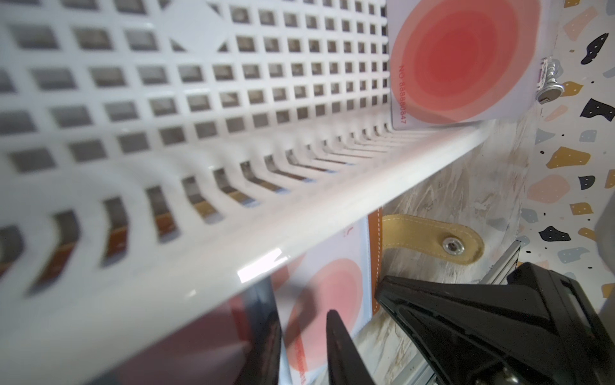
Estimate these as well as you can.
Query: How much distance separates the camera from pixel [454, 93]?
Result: 10.1 cm from the camera.
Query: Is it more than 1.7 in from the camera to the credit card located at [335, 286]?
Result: yes
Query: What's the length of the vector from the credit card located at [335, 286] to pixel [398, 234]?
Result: Close to 5.6 cm.
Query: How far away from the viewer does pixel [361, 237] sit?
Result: It's about 11.4 cm away.
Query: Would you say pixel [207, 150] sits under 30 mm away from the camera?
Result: no
